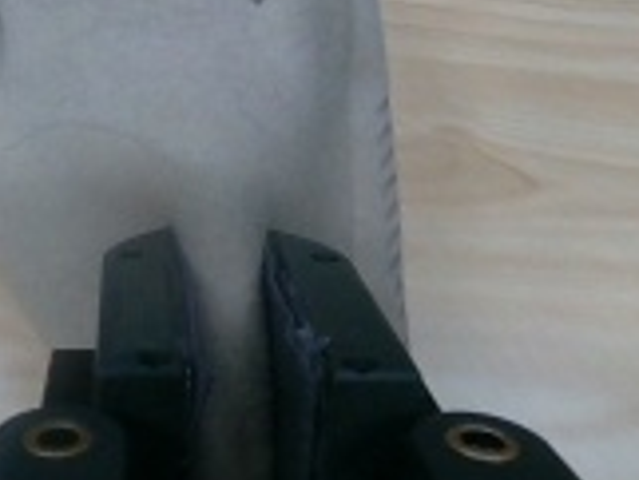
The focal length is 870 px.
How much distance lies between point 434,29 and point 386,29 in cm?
1.4

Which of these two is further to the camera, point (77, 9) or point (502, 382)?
point (502, 382)

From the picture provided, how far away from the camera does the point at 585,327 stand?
0.223 meters

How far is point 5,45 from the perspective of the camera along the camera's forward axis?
165 millimetres

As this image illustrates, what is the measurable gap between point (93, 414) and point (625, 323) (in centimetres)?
17.7

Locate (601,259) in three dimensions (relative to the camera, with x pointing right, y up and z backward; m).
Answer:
(0.068, -0.005, -0.235)

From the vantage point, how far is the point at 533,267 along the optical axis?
0.230 meters

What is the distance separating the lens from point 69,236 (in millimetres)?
142

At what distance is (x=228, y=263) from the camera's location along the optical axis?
0.418 ft

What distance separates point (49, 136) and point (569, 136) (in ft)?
0.515

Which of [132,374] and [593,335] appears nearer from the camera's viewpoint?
[132,374]

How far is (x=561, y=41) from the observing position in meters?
0.279

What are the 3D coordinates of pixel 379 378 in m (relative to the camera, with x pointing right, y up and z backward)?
(0.005, -0.012, -0.078)

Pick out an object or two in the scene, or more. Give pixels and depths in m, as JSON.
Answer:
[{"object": "beige glove", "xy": [168, 53], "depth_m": 0.160}]

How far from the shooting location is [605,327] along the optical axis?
0.224 meters

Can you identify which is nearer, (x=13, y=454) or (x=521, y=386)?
(x=13, y=454)

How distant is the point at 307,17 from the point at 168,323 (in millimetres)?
98

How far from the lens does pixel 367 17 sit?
0.173 m
